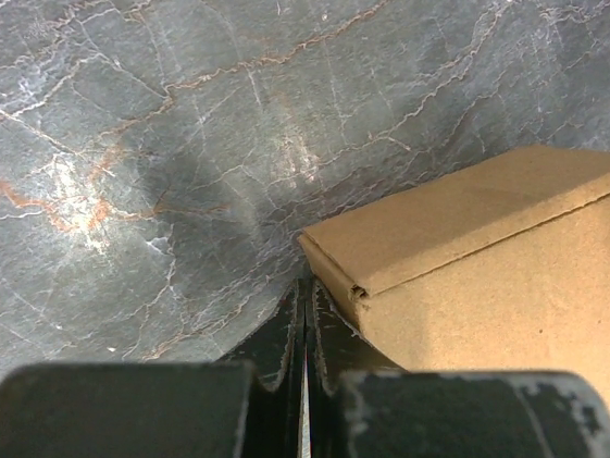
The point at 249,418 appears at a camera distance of 0.04 m.
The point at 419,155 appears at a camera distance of 0.15 m.
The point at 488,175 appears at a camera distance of 0.14 m.
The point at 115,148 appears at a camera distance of 0.12 m.
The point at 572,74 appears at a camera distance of 0.16 m.
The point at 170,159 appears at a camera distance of 0.13 m.
